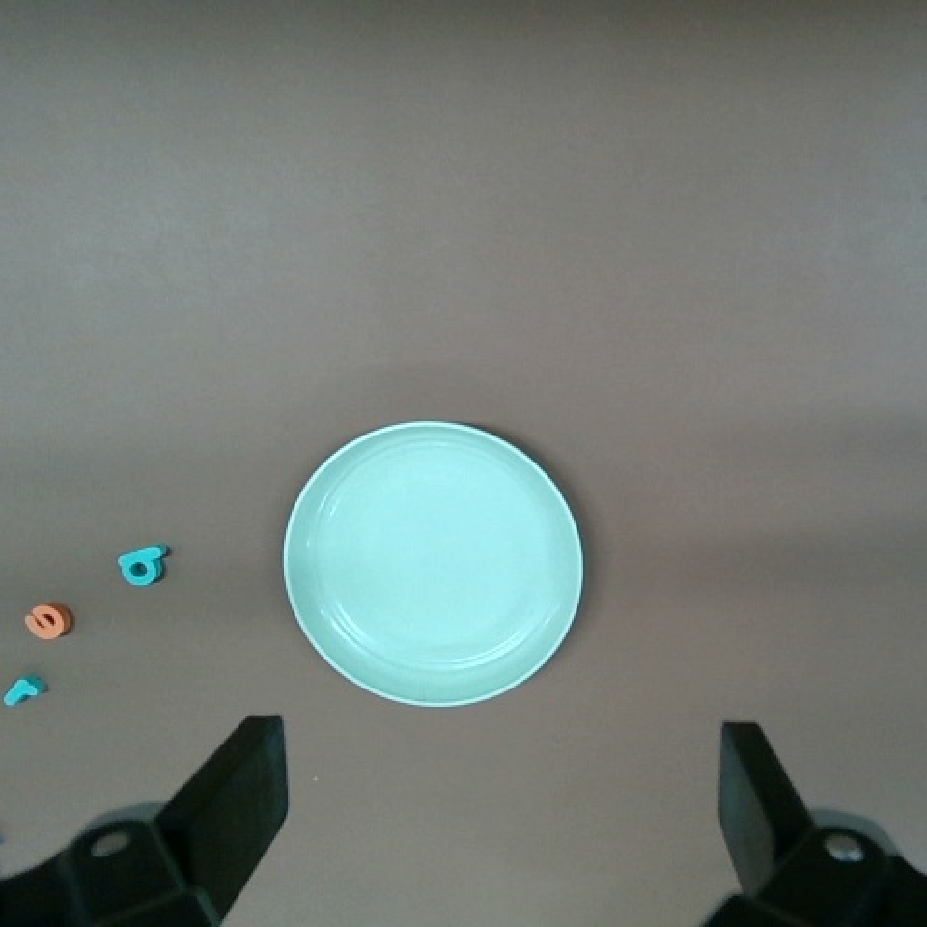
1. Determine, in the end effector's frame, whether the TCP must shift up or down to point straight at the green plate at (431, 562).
Down
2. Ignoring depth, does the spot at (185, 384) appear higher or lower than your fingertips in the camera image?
Higher
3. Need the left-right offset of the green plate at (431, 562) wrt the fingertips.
Left 3 inches
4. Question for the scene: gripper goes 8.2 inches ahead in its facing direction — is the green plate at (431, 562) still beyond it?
Yep
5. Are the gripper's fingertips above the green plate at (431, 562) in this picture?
Nope
